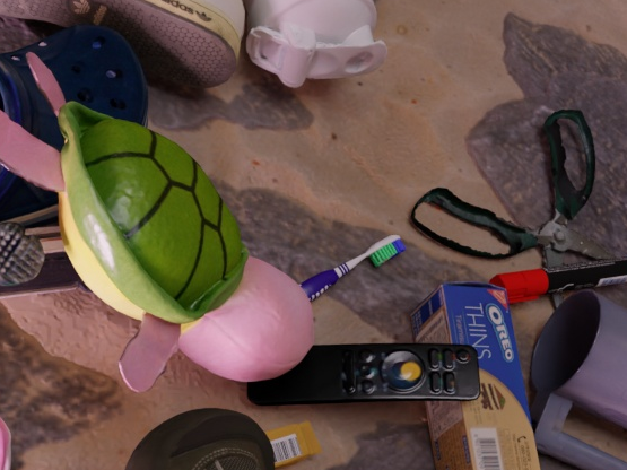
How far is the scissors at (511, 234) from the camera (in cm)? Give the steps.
Edge pixels: (416, 201), (588, 200)
Actual size parallel to the image plane ≈ 14.0 cm
Size in pixels = √((588 − 416)² + (201 − 200)²) = 172 px
Focal length ≈ 1040 px
Distance from the camera = focal length × actual size ÷ size in pixels = 1040 × 14.0 ÷ 172 = 84.7 cm
